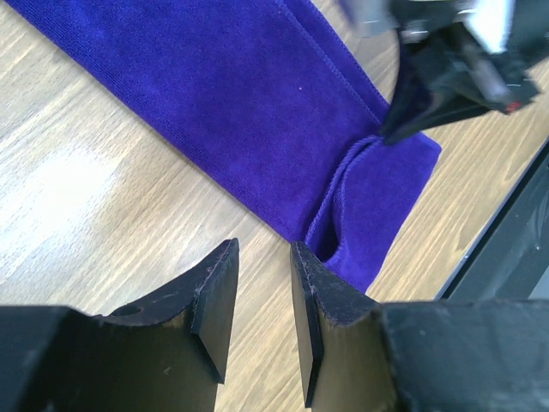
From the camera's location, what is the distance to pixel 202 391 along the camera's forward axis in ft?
0.257

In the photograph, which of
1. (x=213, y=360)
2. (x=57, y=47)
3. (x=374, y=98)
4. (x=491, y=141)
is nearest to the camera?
(x=213, y=360)

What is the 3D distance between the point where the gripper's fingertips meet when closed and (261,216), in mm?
119

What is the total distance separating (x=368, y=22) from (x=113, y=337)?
0.430 ft

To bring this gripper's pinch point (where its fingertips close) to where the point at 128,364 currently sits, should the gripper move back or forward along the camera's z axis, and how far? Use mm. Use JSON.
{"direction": "back", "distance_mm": 102}

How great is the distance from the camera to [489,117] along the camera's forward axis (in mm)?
371

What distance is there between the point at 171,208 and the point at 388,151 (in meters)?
0.193

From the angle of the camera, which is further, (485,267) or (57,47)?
(485,267)

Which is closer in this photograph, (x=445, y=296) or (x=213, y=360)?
(x=213, y=360)

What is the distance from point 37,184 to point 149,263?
3.43 inches

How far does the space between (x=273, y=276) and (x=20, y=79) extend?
0.221m

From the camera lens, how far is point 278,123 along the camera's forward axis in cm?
26.4

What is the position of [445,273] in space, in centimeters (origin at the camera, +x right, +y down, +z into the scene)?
(19.1, 7.1, 37.7)

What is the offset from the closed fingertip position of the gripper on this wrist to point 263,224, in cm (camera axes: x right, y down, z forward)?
(-0.5, -0.5, 12.8)

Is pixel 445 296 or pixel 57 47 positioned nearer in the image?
pixel 57 47

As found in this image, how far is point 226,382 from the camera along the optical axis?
28.3cm

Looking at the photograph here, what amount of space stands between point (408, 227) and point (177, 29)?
10.79 inches

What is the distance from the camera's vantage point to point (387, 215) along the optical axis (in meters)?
0.309

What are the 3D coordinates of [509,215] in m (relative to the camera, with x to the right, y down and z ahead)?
(0.288, 0.006, 0.411)

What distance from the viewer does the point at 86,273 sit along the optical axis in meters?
0.228

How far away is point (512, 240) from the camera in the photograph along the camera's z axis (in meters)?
0.417

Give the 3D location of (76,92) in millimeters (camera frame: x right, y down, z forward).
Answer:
(-127, -75, 211)

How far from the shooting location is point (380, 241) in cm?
30.7

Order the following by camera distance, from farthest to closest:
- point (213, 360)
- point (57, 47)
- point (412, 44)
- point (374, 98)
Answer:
point (374, 98)
point (57, 47)
point (412, 44)
point (213, 360)

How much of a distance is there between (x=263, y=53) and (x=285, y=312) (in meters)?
0.214

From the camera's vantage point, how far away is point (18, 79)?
0.652 ft

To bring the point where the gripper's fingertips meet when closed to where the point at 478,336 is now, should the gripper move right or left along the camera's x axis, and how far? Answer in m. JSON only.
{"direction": "right", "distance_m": 0.025}
